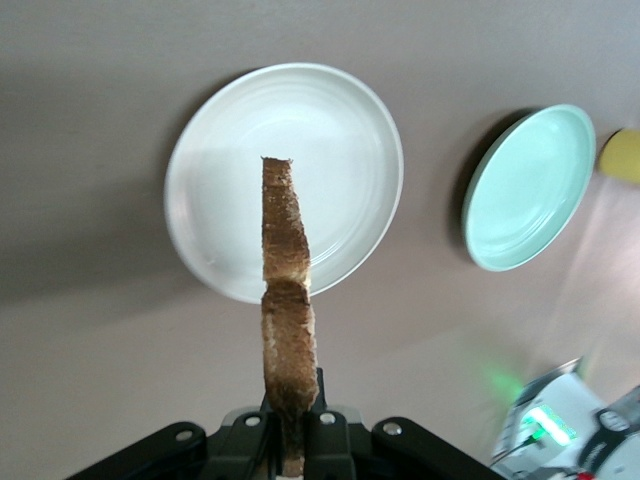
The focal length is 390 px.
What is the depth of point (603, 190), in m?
0.559
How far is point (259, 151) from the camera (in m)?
0.299
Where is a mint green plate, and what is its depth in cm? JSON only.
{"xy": [530, 182], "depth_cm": 46.5}
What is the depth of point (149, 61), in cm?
24.8
